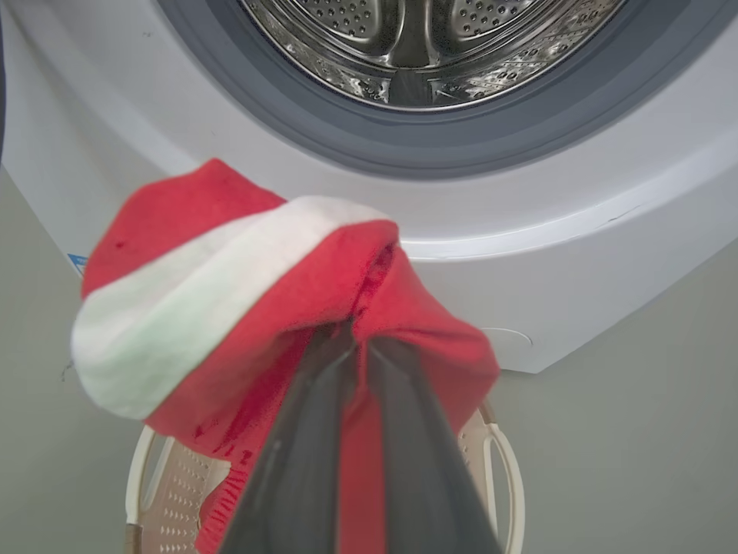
> Give the depth of the spot at (609, 449) relative to the camera. In centimetres, please.
53.6
> What's the z-distance of the spot at (473, 300) from the camera (centimetres)?
40.1
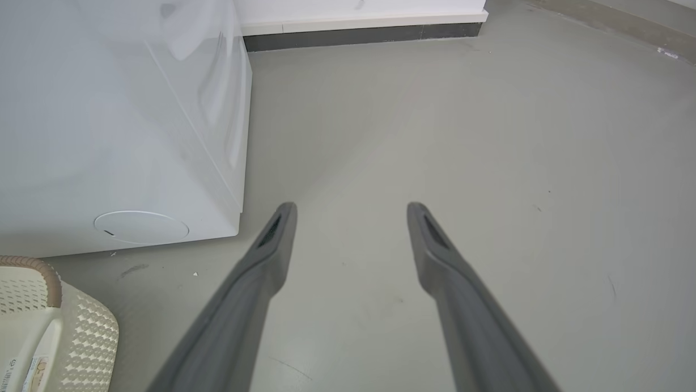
> Give the depth of the spot at (308, 301) relative to the camera. In centimetres, please.
43.6
> What's the z-distance of the spot at (244, 181) from the camera (centimetres)?
53.8
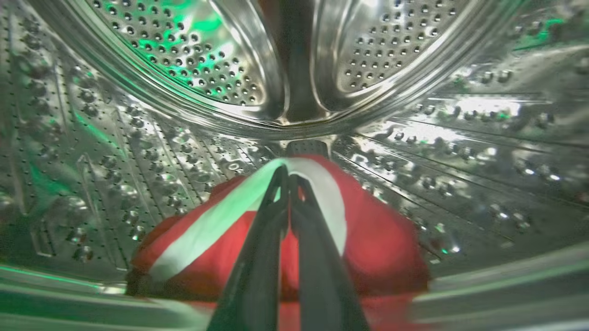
> Give the depth of the spot at (411, 95) relative to the camera. In centimetres, please.
33.5
> What's the z-distance of the spot at (340, 69) from the camera (centimetres)?
33.3
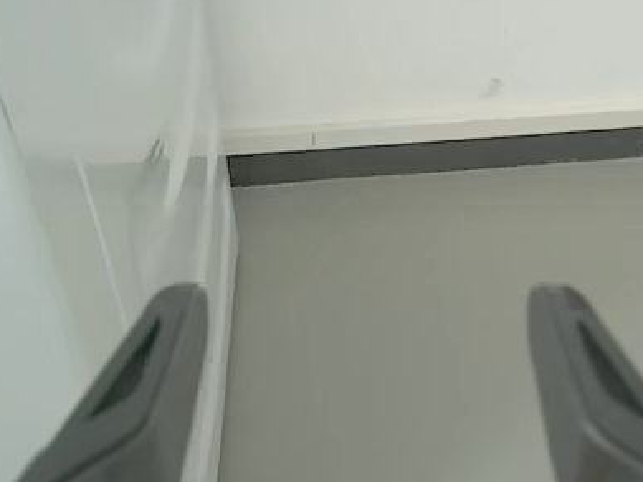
> Give the depth of the spot at (433, 418) relative to the camera. In centimetres, please.
70.8
> What's the z-distance of the spot at (139, 154) from the camera (centimetres)?
46.6
